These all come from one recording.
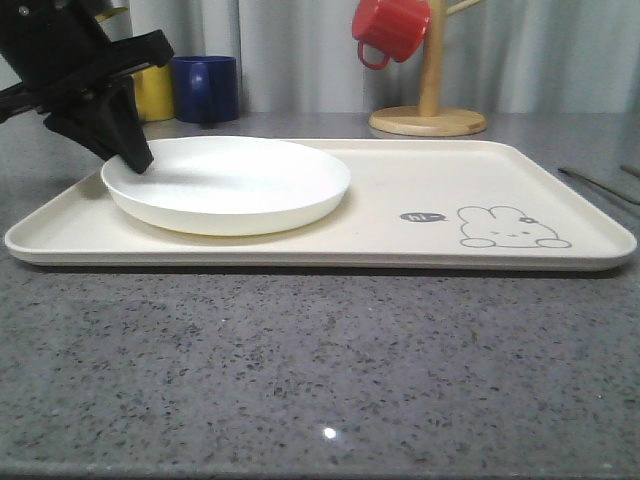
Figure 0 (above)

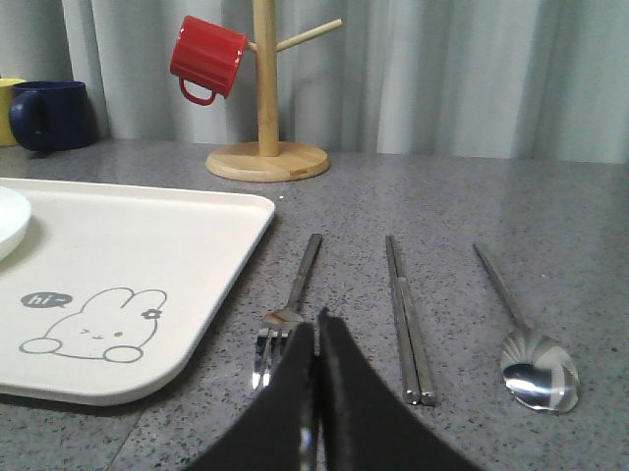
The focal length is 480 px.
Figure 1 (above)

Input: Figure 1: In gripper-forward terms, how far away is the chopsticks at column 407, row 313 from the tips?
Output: Approx. 15.8 centimeters.
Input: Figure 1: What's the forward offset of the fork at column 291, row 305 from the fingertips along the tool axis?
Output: Approx. 16.5 centimeters.
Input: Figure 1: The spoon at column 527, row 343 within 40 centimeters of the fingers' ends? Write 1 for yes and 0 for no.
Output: 1
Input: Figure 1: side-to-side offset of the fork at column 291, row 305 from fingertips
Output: 1.7 centimeters to the left.
